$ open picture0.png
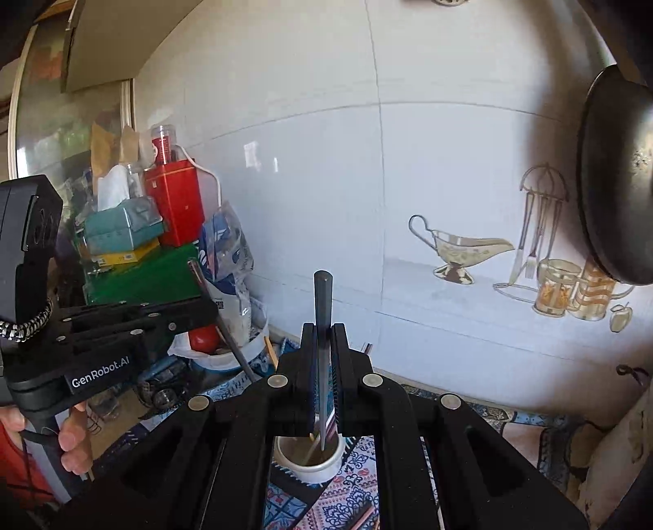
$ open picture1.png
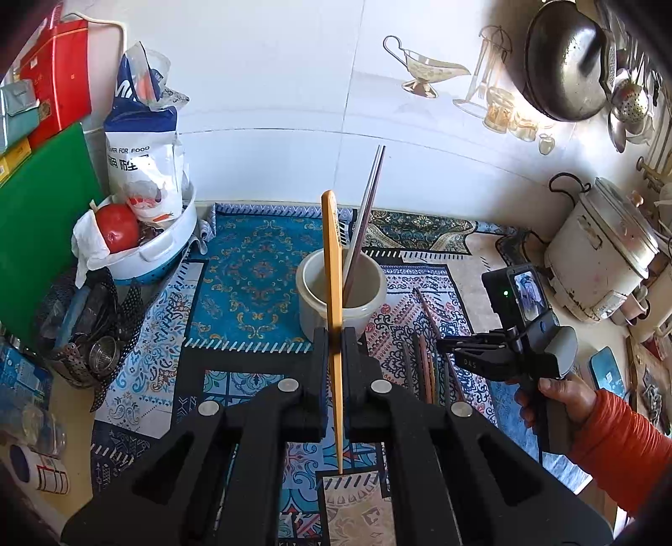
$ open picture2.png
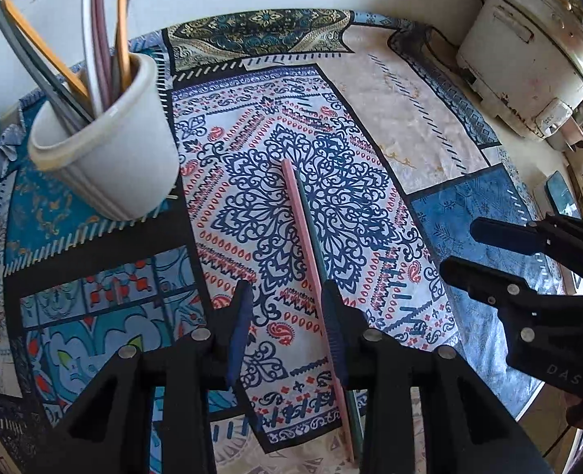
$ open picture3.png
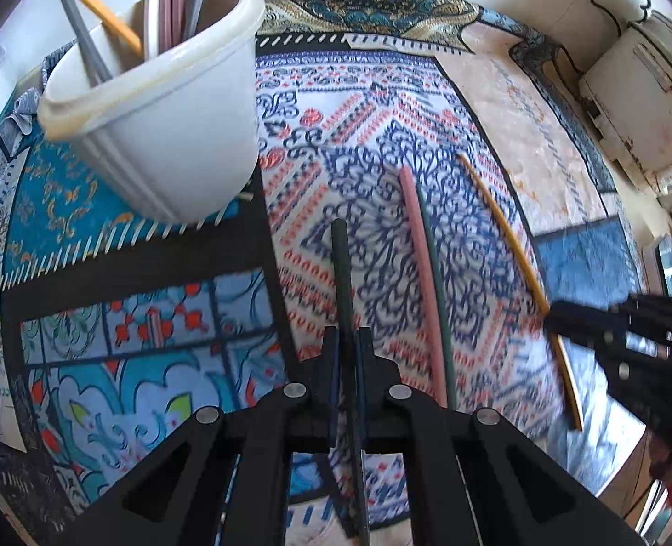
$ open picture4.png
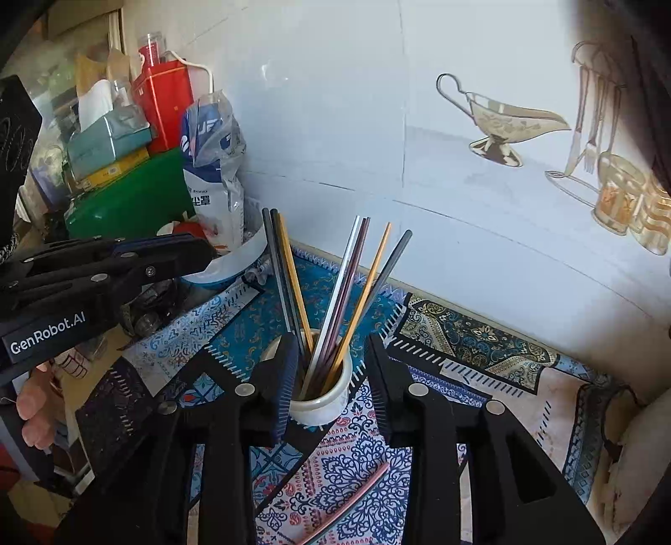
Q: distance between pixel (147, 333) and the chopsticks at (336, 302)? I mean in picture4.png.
That's roughly 0.338 m.
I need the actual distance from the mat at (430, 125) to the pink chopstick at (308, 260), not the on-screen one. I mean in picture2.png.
Looks like 0.225 m.
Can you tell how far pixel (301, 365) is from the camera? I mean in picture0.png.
0.088 m or so.
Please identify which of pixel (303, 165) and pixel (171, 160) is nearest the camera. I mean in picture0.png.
pixel (303, 165)
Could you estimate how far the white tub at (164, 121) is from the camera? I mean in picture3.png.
It's roughly 0.065 m from the lens.
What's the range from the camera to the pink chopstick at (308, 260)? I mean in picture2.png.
0.166 m, roughly.
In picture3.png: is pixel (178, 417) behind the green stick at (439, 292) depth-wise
No
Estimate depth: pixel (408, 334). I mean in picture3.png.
Close to 0.137 m.
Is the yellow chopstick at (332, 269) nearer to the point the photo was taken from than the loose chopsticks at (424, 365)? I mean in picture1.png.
Yes
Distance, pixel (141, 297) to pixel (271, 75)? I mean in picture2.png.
It's about 0.250 m.
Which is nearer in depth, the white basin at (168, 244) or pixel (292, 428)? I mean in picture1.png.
Pixel (292, 428) sits closer.
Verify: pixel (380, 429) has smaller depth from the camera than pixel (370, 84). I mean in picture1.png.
Yes
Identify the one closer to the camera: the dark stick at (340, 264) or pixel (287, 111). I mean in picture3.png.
The dark stick at (340, 264) is closer to the camera.
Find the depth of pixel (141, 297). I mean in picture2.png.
The camera is 0.146 m from pixel (141, 297).
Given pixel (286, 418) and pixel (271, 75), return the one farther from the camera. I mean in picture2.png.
Pixel (271, 75) is farther.
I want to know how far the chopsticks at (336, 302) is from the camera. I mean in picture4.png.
Estimated at 0.249 m.
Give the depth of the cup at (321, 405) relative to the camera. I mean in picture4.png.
Somewhere near 0.215 m.
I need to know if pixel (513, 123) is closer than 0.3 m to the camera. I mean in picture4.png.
Yes
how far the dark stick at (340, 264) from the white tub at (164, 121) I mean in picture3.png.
My estimate is 0.100 m.
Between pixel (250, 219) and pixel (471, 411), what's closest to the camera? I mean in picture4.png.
That would be pixel (471, 411).
